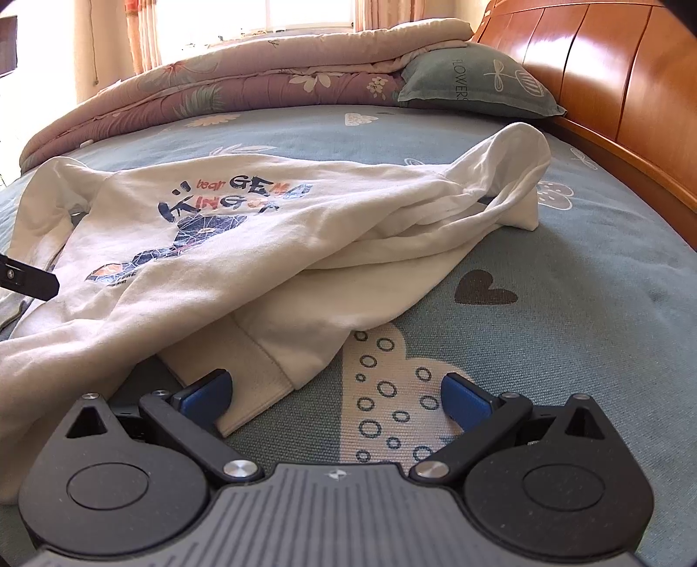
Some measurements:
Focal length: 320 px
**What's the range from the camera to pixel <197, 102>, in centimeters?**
It's about 77.8 cm away.

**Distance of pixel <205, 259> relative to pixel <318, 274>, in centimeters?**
Best guess: 6.9 cm.

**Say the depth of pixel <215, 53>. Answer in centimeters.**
Around 71.2 cm.

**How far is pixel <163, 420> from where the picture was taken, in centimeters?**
Maybe 6.6 cm.

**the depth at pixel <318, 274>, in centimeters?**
I'd say 19.2 cm.

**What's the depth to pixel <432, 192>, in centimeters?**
Its depth is about 21.8 cm.

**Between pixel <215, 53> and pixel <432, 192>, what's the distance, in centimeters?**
Just about 93.0 cm.

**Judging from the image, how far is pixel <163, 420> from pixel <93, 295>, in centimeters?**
Close to 13.1 cm.

